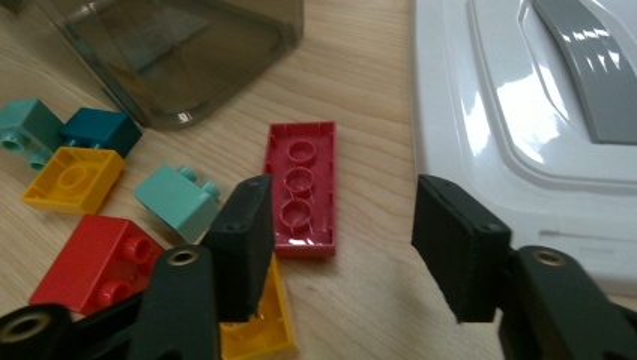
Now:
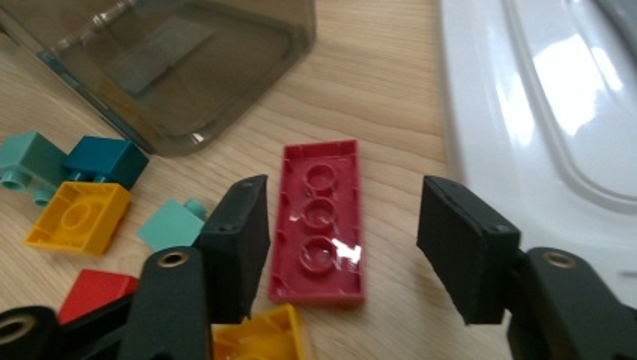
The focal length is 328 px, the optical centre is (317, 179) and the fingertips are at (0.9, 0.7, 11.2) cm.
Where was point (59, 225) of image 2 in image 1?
[55, 185]
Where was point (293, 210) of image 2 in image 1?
[276, 177]
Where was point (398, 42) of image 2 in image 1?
[376, 44]
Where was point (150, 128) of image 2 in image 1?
[148, 103]
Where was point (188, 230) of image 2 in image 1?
[182, 191]
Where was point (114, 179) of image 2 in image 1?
[111, 146]
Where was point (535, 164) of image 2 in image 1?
[487, 156]
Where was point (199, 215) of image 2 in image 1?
[191, 179]
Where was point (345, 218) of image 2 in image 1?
[321, 185]
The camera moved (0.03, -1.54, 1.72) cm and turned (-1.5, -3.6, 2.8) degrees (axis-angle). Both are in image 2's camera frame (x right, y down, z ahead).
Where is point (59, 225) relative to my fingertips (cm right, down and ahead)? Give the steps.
Same point in image 1: (55, 185)
Lens distortion: small
Without the rotation = (55, 185) rotated by (1.5, 3.6, -2.8) degrees = (88, 188)
Disparity in y = 188 - 225 = -37 px
Pixels from centre = 188 - 179 = 9 px
Depth = (focal length * move down - pixels from centre * move ahead) / disparity = (328 * (-1.54) - 9 * 1.72) / (-37) = (-505.12 - 15.48) / (-37) = -520.6 / (-37) = 14.1 cm
Right of the camera = (x - centre x) * depth / focal length = (59 - 317) * 14.1 / 328 = -11.1 cm
Down from the camera = (y - centre y) * depth / focal length = (225 - 179) * 14.1 / 328 = 2.0 cm
From the fingertips = (right, down, depth) - fingertips = (-11.1, 2.0, 14.1) - (0.9, 0.7, 11.2) = (-12.0, 1.3, 2.9) cm
Between the fingers? no
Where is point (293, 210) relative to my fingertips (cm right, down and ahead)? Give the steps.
Same point in image 1: (276, 177)
Lens distortion: small
Without the rotation = (276, 177) rotated by (1.5, 3.6, -2.8) degrees = (297, 170)
Disparity in y = 170 - 210 = -40 px
Pixels from centre = 170 - 179 = -9 px
Depth = (focal length * move down - pixels from centre * move ahead) / disparity = (328 * (-1.54) - (-9) * 1.72) / (-40) = (-505.12 - (-15.48)) / (-40) = -489.64 / (-40) = 12.2 cm
Right of the camera = (x - centre x) * depth / focal length = (293 - 317) * 12.2 / 328 = -0.9 cm
Down from the camera = (y - centre y) * depth / focal length = (210 - 179) * 12.2 / 328 = 1.2 cm
From the fingertips = (right, down, depth) - fingertips = (-0.9, 1.2, 12.2) - (0.9, 0.7, 11.2) = (-1.8, 0.5, 1.0) cm
Between the fingers? maybe
